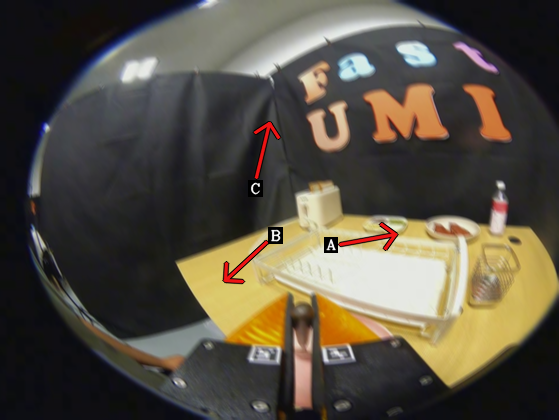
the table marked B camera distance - 0.463 metres.
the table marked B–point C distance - 1.078 metres.
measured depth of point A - 0.543 metres.
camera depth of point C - 1.120 metres.
